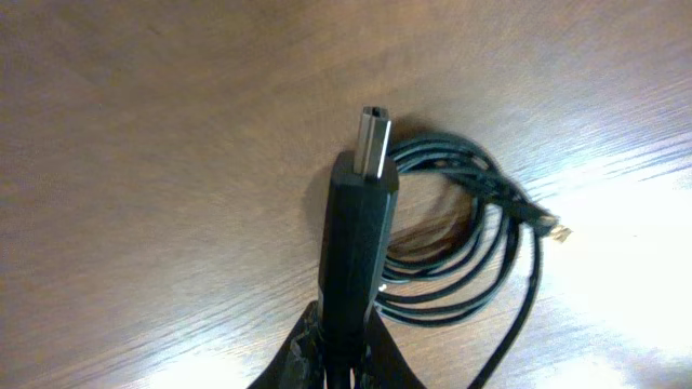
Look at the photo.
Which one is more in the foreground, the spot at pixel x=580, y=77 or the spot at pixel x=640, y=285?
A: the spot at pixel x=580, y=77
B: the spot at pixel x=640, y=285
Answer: A: the spot at pixel x=580, y=77
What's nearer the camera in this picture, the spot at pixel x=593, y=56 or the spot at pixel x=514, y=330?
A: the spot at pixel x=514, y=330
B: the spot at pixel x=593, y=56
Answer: B: the spot at pixel x=593, y=56
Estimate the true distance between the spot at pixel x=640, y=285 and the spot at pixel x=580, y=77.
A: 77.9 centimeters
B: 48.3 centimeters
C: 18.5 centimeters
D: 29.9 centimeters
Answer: C: 18.5 centimeters
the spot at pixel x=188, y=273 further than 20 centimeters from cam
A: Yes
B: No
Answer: A: Yes
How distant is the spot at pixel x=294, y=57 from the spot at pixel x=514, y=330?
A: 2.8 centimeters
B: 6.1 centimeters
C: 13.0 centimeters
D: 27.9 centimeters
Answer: D: 27.9 centimeters
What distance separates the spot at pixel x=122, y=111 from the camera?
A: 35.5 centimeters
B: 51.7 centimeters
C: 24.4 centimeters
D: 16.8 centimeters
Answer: C: 24.4 centimeters
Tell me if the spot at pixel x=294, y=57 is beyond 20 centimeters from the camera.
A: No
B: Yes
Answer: B: Yes
